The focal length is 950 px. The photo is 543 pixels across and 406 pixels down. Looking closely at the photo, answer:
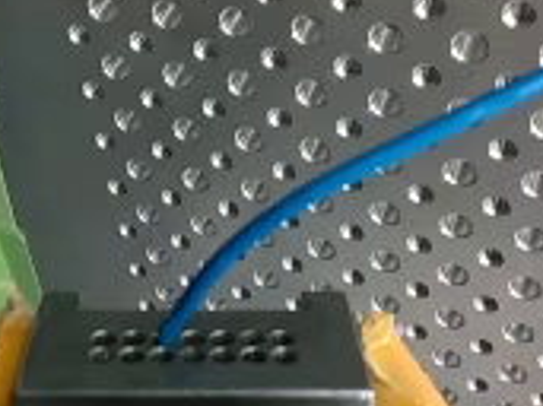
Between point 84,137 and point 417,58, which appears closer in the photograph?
point 417,58

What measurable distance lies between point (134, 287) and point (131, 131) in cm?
7.8

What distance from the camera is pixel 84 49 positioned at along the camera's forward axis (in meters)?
0.278

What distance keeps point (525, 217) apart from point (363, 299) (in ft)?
0.217

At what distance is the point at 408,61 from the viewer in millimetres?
245

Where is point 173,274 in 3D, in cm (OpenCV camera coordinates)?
(-3.5, 2.6, 33.9)

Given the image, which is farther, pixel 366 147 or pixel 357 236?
pixel 357 236

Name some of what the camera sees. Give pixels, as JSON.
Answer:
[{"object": "thin blue cable", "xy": [484, 103]}]

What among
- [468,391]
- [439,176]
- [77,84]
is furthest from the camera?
[468,391]

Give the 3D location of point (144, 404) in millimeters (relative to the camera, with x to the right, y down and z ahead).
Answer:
(-14, 23, 108)

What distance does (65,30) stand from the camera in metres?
0.275

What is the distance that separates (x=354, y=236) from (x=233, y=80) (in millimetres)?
64

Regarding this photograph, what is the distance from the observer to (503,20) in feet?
0.752

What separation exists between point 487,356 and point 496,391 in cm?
1.8

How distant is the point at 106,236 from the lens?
0.336 m

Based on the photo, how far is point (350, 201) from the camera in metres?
0.286

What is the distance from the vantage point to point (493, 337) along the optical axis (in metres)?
0.305

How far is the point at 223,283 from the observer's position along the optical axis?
1.095 feet
